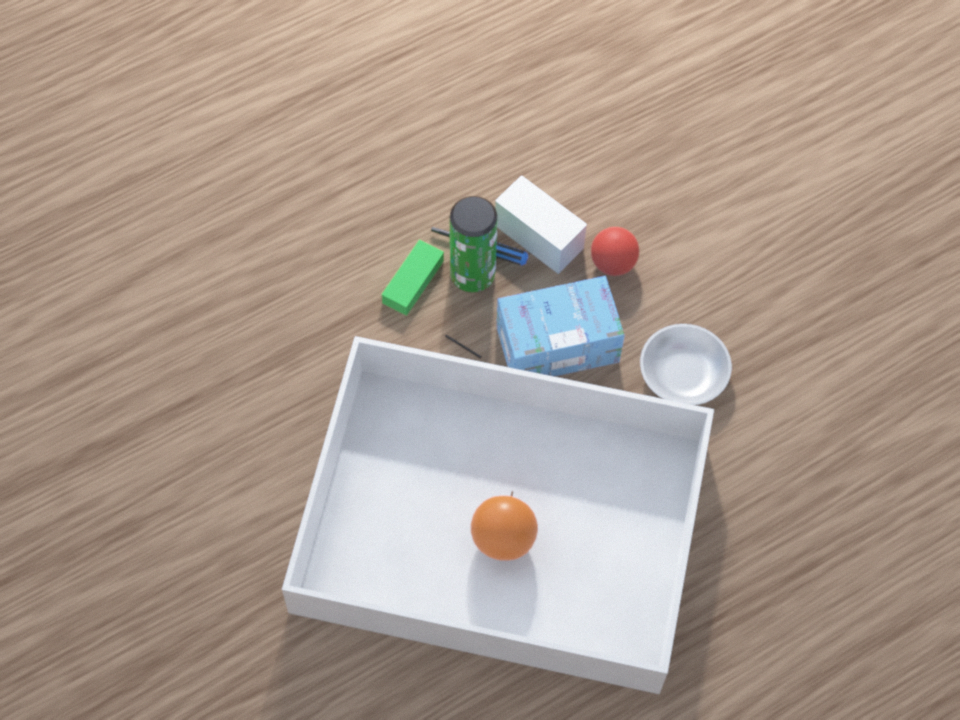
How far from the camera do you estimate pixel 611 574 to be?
1834mm

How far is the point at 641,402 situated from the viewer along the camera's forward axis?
1855mm

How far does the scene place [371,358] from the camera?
190.6 centimetres

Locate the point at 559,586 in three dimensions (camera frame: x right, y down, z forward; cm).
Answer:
(8.5, 24.3, 182.7)

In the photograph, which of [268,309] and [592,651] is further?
[268,309]

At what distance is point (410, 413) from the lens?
1.917 meters

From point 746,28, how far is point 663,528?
2.281 ft

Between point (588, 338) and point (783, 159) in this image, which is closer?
point (588, 338)

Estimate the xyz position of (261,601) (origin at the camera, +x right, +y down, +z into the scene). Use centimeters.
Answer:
(-23.3, 25.7, 181.8)

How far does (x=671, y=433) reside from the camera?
1.907 metres

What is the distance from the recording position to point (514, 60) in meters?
2.144

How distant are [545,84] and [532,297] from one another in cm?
34.8

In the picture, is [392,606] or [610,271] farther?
[610,271]

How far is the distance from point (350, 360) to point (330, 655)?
0.319 metres

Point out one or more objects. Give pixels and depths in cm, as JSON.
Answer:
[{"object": "block", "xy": [412, 277], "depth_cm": 197.6}]

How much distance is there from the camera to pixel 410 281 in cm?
197.3

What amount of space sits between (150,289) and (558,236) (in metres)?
0.479

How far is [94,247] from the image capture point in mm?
2013
